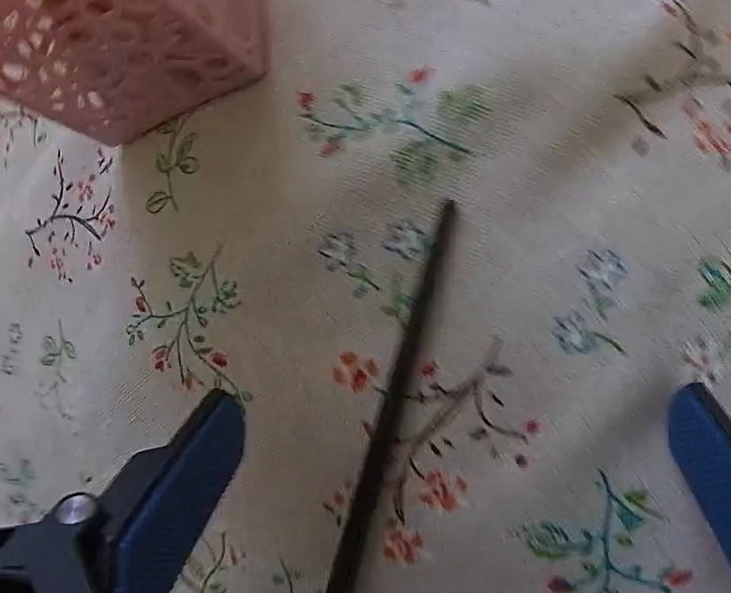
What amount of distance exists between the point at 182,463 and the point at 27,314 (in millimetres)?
145

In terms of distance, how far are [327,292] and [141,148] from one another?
0.09m

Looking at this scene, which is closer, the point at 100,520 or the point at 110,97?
the point at 100,520

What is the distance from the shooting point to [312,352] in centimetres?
13.8

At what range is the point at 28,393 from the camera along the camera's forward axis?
7.41 inches

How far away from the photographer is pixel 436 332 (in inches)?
4.93

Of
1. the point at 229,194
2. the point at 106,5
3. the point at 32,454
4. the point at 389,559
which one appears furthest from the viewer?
the point at 32,454

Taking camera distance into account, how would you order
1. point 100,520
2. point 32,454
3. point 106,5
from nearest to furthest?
1. point 100,520
2. point 106,5
3. point 32,454

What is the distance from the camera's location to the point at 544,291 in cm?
11.6

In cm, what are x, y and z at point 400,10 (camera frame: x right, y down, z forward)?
(0.8, -7.9, 13.6)

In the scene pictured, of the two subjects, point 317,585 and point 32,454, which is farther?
point 32,454

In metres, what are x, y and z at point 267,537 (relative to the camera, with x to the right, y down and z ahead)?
(-0.029, 0.067, 0.140)

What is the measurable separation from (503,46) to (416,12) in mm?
28

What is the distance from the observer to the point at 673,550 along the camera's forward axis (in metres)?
0.10

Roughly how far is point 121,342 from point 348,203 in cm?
9.1

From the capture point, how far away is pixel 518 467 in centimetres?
11.5

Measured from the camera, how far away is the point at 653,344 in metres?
0.11

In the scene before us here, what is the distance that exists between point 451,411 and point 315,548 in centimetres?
5.5

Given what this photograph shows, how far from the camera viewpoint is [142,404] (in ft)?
0.53

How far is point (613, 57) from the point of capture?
0.11 metres

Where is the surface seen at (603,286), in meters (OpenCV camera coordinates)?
(0.052, -0.002, 0.111)

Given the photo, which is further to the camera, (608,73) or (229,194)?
(229,194)

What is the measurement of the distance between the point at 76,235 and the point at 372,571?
15.1 cm
